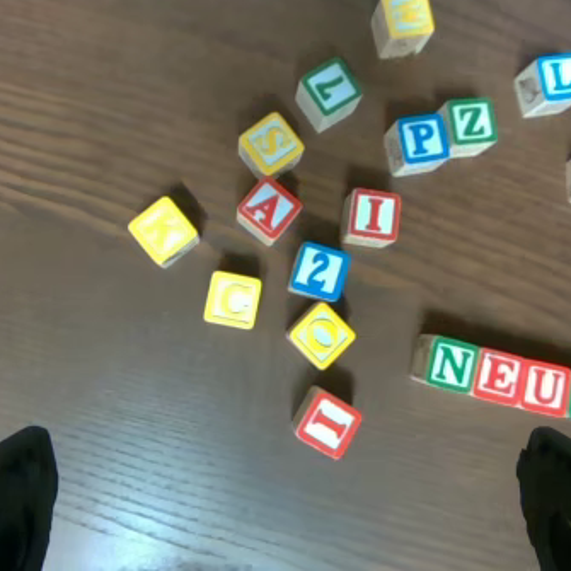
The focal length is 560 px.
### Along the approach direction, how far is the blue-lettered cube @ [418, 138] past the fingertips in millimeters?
Close to 274 mm.

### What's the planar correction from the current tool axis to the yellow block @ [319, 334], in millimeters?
Move 22 mm to the right and 109 mm down.

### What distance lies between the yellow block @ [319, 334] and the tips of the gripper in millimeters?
Distance is 233 mm.

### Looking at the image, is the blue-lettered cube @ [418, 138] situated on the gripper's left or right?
Easy: right.

